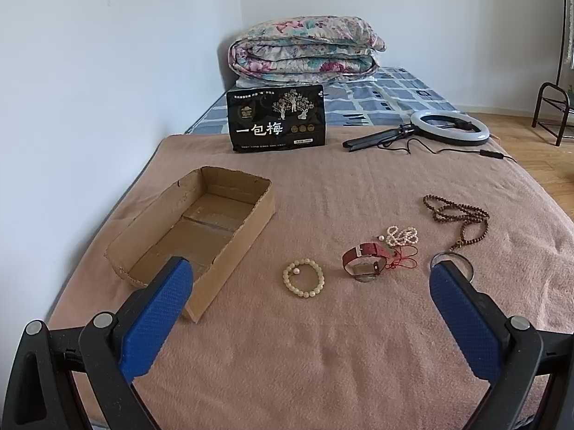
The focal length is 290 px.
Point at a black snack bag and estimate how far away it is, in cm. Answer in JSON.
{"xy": [278, 123], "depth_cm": 67.4}
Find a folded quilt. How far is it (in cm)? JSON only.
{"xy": [303, 47], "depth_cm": 122.1}
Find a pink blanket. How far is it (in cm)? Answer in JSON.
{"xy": [354, 350], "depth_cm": 28.0}
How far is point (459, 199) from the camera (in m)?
0.50
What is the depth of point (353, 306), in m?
0.33
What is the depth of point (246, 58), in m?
1.23
